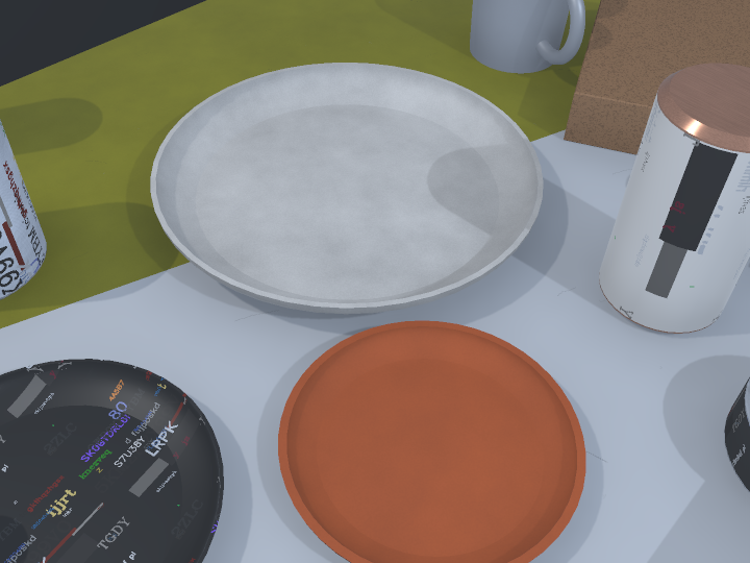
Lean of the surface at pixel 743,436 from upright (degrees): 0°
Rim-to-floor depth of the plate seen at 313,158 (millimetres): 19 millimeters
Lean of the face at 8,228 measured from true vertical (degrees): 0°
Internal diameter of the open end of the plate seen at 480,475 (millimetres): 127 millimeters
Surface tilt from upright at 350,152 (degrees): 90°
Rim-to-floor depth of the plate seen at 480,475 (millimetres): 10 millimeters
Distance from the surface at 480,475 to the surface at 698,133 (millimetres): 171 millimeters
